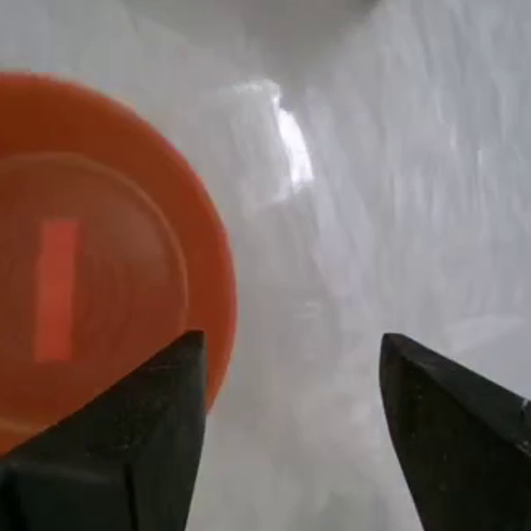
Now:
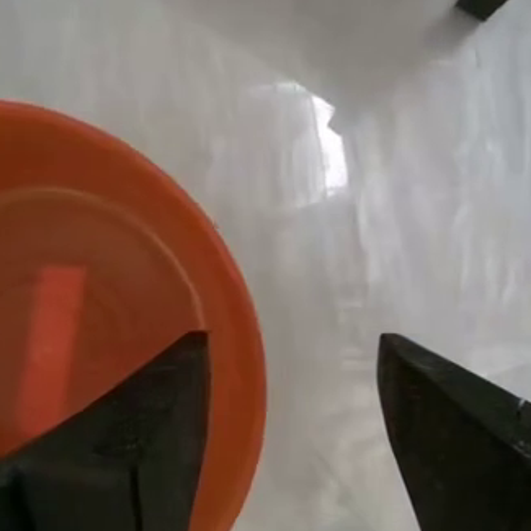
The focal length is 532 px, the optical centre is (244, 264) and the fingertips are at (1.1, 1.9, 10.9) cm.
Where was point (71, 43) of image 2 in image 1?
[44, 38]
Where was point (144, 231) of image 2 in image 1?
[138, 194]
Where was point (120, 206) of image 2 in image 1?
[108, 170]
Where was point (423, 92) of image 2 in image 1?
[352, 61]
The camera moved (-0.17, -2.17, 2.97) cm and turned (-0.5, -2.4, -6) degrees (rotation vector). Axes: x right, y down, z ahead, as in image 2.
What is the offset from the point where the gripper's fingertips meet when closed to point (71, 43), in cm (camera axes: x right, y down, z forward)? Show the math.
In image 1: (44, 38)
Lens distortion: small
Corrected for the turn = (44, 38) rotated by (0.5, 2.4, 6) degrees = (93, 17)
Shift in y = 17 − 43 = -26 px
Pixels from centre = 17 − 264 = -247 px
Depth = (focal length × move down − pixels from centre × move ahead) ÷ shift = (532 × (-2.17) − (-247) × 2.97) ÷ (-26) = (-1154.44 − (-733.59)) ÷ (-26) = -420.85 ÷ (-26) = 16.2 cm
Right of the camera = (x − centre x) × depth ÷ focal length = (71 − 244) × 16.2 ÷ 532 = -5.3 cm
Down from the camera = (y − centre y) × depth ÷ focal length = (43 − 264) × 16.2 ÷ 532 = -6.7 cm
From the fingertips = (right, down, depth) − fingertips = (-5.3, -6.7, 16.2) − (1.1, 1.9, 10.9) = (-6.4, -8.6, 5.3) cm
Between the fingers? no
